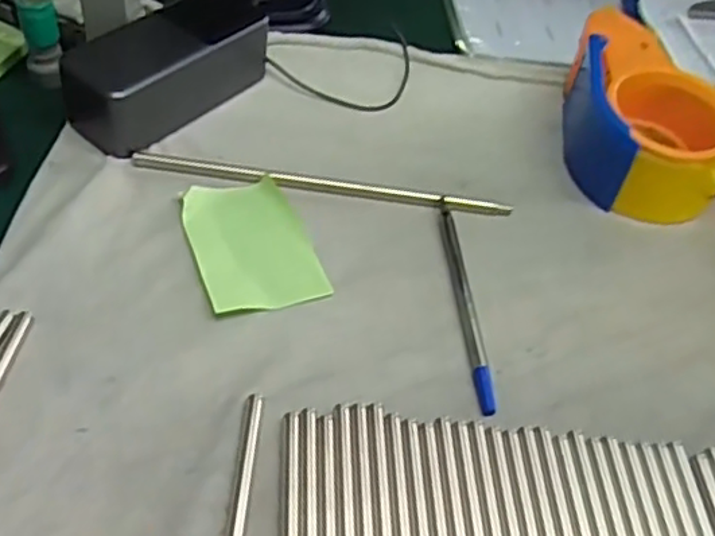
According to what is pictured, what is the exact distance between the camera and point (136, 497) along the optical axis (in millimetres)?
332

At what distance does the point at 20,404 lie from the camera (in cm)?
35.5

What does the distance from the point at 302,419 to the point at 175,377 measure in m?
0.065

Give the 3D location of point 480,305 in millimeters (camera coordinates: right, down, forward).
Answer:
(66, 20, 423)

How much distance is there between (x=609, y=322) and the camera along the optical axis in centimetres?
43.5

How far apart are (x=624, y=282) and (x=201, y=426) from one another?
0.835ft

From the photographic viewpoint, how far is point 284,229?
1.448 ft

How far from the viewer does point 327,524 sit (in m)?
0.331

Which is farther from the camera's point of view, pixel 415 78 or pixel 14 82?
pixel 415 78

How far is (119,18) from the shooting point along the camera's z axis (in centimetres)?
49.0

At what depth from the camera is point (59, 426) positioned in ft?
1.149

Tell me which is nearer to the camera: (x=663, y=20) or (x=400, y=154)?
(x=400, y=154)

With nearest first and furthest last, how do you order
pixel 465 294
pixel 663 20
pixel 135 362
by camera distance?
pixel 135 362, pixel 465 294, pixel 663 20

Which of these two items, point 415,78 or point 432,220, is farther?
point 415,78

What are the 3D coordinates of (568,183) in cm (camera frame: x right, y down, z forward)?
(13.6, -5.4, 50.5)

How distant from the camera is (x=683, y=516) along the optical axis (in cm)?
35.3

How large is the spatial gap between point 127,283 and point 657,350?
28.5 cm

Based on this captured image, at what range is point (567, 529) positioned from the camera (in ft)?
1.125

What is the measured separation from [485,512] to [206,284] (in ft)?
0.581

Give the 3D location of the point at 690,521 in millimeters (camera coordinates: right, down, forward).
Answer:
(148, 113, 351)

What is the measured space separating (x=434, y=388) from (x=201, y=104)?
0.246 m

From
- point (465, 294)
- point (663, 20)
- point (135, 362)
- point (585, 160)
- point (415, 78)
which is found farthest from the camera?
point (663, 20)

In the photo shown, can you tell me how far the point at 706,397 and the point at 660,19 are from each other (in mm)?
366
